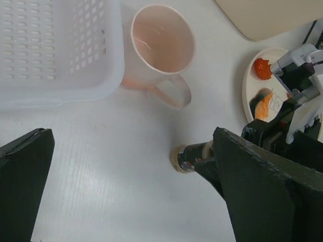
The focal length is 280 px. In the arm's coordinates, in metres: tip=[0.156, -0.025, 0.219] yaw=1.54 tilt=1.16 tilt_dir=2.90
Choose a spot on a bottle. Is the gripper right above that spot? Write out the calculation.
Bottle: at (186, 157)
Spot straight below the gripper: (59, 152)
Offset right in the image ≈ 0.157 m
Offset up in the image ≈ -0.003 m
Image right, in the arm's axes = (cos(yaw), sin(yaw)) = (cos(1.54), sin(1.54)) = (0.031, 1.000)
Image up, in the arm's axes = (-sin(yaw), cos(yaw)) = (-1.000, 0.031)
Move = offset right * image right + offset up * image up = 0.157 * (0.031, 1.000) + (-0.003) * (-1.000, 0.031) = (0.008, 0.157) m
Target = tip + move = (0.156, -0.025) + (0.008, 0.157) = (0.164, 0.132) m
Distance to move = sqrt(0.008^2 + 0.157^2) = 0.157 m
Lined up (within 0.02 m)? 0.157 >= 0.02, so no
